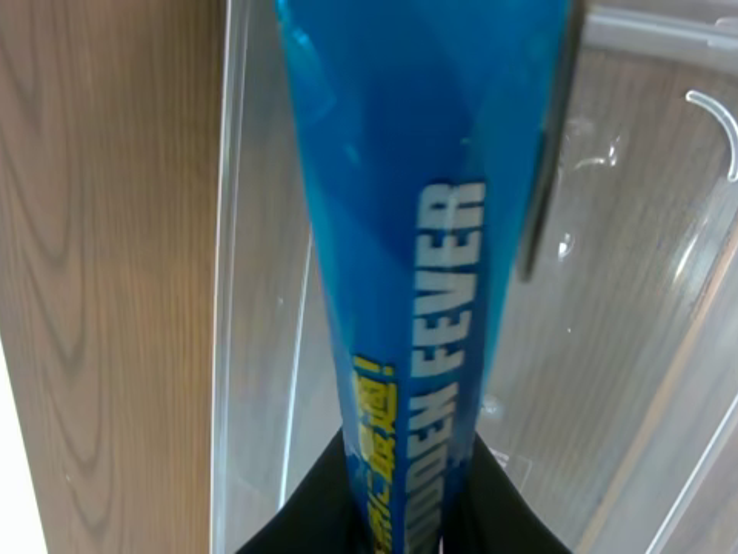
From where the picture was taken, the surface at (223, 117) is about 9.9 in away.
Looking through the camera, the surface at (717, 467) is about 7.0 in away.
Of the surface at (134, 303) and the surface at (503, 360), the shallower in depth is the surface at (503, 360).
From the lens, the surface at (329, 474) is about 2.9 in away.
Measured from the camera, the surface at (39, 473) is 20.2 in away.
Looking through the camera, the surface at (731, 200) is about 5.9 in away.
